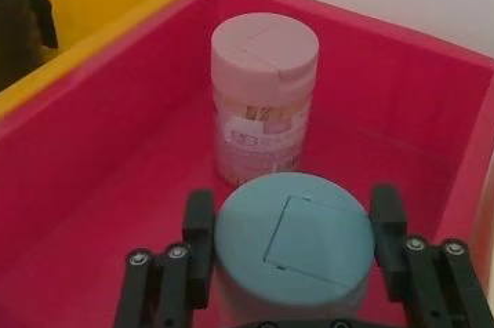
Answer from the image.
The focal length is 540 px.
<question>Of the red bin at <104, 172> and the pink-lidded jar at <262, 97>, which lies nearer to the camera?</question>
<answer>the pink-lidded jar</answer>
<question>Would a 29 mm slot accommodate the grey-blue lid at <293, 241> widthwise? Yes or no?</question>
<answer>no</answer>
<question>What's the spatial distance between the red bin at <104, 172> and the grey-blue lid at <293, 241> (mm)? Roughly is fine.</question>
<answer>approximately 146 mm</answer>
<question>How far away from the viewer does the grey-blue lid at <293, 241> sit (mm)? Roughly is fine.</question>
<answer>approximately 163 mm</answer>
